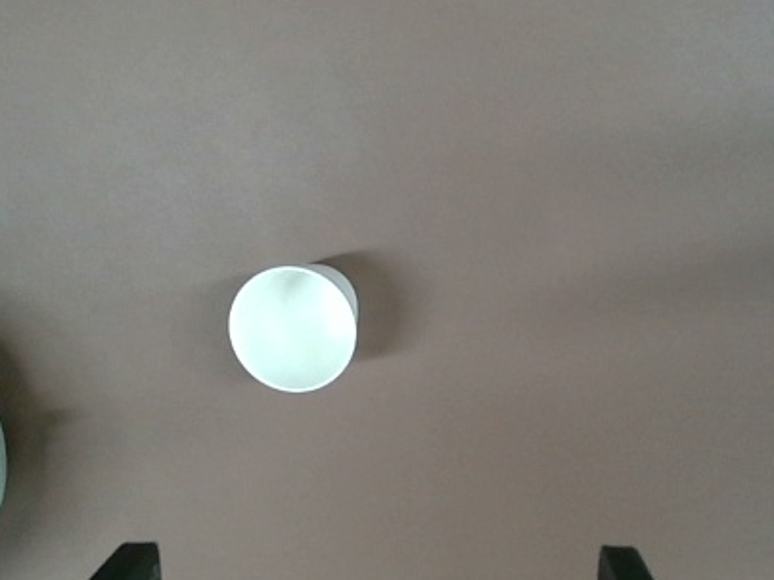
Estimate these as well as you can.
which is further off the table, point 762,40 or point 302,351 point 302,351
